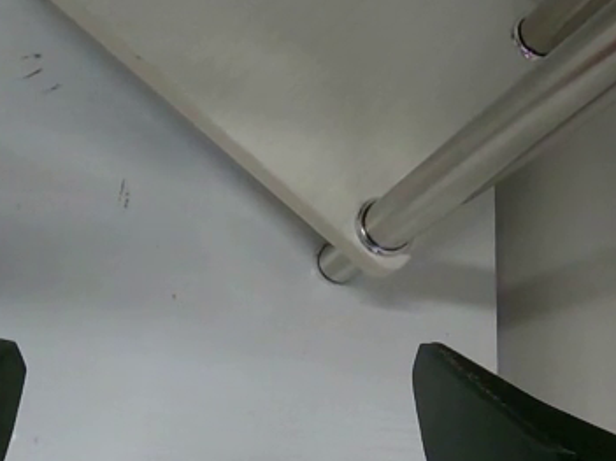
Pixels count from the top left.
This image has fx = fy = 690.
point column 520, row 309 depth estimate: 45.1 cm
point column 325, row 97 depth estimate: 35.7 cm
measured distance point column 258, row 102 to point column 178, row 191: 7.8 cm
